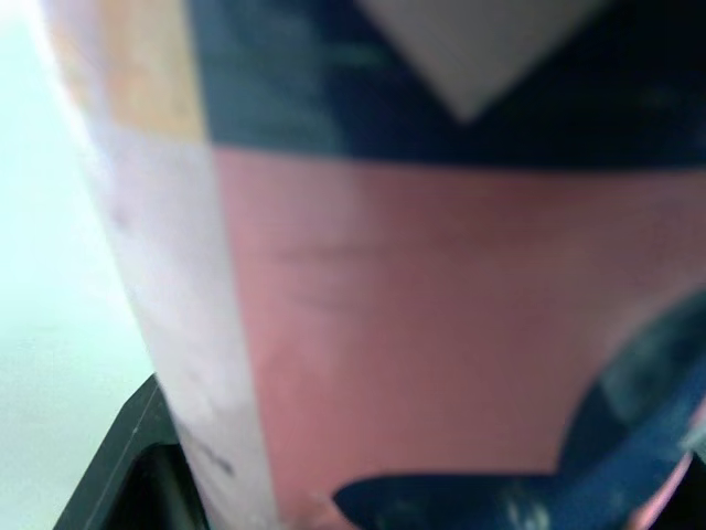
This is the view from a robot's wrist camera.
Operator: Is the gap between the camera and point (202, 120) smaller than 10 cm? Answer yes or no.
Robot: Yes
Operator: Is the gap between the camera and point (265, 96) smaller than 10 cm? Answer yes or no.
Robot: Yes
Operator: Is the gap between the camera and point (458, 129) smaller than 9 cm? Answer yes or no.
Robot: Yes
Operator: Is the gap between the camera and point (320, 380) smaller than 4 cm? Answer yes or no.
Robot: No
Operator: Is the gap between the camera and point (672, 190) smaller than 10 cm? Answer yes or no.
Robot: Yes
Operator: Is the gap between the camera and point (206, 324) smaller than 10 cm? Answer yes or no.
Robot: Yes
